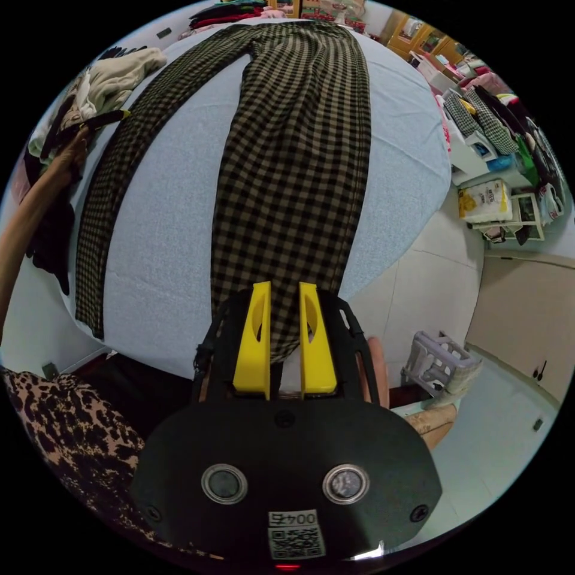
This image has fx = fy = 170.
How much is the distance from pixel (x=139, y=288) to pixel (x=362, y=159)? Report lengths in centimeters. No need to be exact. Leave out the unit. 45
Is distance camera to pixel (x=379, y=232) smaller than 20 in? Yes.
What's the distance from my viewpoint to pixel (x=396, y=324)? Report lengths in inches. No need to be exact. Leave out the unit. 53
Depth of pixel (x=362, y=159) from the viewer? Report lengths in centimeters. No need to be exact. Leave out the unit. 20
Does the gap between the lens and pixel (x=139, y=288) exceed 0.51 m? No.
